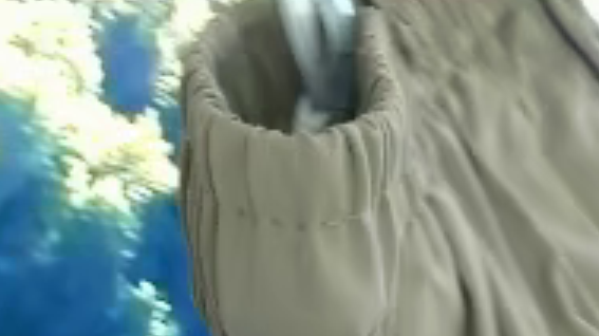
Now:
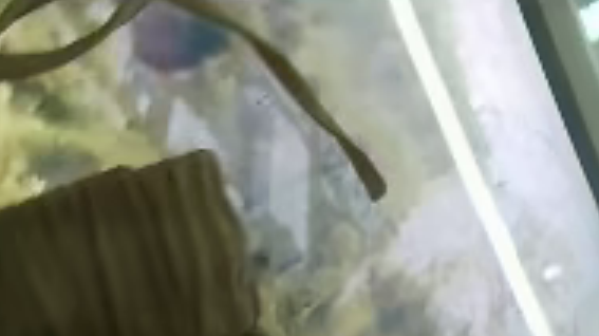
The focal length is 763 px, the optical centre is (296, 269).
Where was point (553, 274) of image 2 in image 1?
out of view
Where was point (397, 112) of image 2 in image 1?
out of view
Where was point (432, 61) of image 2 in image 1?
out of view
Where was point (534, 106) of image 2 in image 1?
out of view
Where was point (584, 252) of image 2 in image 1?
out of view
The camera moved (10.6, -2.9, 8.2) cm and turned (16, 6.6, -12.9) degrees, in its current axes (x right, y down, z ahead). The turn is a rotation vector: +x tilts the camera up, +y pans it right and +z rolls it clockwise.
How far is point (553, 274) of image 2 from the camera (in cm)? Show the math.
Match in image 1: out of view, so can't triangulate
Estimated depth ≈ 52.8 cm
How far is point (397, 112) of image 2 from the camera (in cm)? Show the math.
Match in image 1: out of view, so can't triangulate
Estimated depth ≈ 45.3 cm
